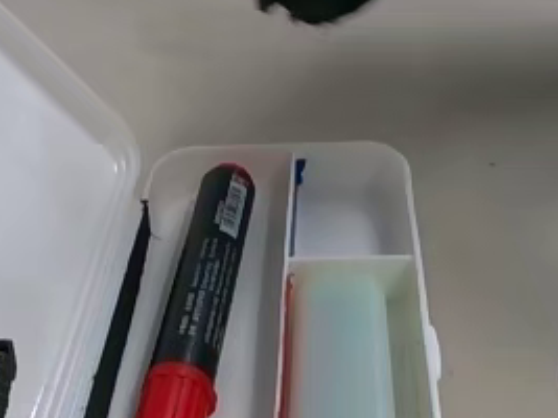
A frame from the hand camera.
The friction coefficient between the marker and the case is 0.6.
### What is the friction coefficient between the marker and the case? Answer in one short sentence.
The friction coefficient between the marker and the case is 0.6.

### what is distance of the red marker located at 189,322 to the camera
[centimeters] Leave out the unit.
22.5

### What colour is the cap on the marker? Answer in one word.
Red

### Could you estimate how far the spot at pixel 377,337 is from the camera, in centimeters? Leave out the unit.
22.5

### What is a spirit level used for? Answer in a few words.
Checking if a surface is level

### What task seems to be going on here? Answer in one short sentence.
A gripper seems to be putting items into an open case or taking them out.

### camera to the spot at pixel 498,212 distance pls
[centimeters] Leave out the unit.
27.9

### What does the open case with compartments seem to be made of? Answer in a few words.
White plastic

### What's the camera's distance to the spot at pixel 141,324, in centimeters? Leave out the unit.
24.2

